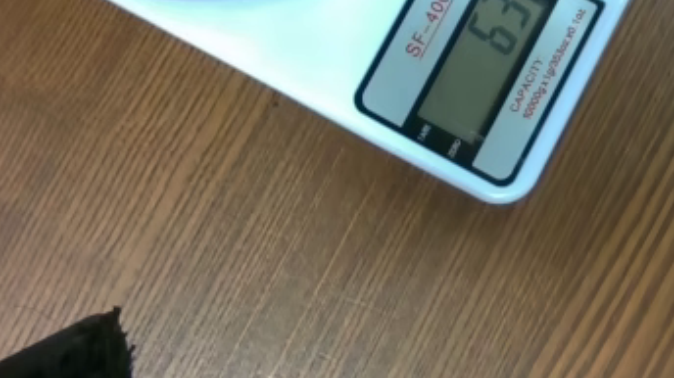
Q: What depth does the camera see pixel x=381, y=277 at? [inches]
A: 8.5 inches
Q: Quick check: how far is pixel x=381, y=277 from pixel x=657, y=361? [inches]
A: 3.8 inches
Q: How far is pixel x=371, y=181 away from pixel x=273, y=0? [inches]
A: 2.6 inches
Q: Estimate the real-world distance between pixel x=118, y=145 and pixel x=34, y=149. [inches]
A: 1.1 inches
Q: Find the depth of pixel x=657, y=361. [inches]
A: 8.0 inches
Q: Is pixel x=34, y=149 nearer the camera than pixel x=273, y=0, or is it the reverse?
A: Pixel x=273, y=0
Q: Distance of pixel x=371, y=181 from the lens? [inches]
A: 8.5 inches
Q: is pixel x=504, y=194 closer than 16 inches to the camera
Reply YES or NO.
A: YES
